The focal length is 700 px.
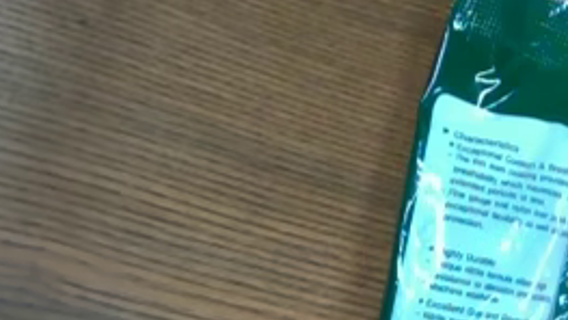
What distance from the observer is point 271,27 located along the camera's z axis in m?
0.207

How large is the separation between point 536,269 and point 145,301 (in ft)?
0.363

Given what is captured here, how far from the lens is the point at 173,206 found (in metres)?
0.201

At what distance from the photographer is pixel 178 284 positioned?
199mm

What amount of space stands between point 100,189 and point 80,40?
1.58 inches

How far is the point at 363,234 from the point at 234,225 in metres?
0.037

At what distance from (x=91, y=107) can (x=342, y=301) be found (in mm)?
87

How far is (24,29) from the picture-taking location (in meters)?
0.201

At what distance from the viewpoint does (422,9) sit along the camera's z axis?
0.695 feet

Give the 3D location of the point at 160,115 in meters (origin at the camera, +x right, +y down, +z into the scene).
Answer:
(-0.033, -0.012, 0.202)

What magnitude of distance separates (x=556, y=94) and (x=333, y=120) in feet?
0.216

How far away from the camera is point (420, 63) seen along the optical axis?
0.211 meters

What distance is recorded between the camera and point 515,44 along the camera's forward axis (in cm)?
19.9

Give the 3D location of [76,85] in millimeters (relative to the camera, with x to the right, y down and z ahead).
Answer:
(-54, -19, 201)

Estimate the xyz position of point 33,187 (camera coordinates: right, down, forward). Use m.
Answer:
(-0.065, 0.008, 0.198)

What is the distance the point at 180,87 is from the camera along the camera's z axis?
20.3 centimetres

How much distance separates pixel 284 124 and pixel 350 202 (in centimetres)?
3.0

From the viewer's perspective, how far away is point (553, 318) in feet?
0.640
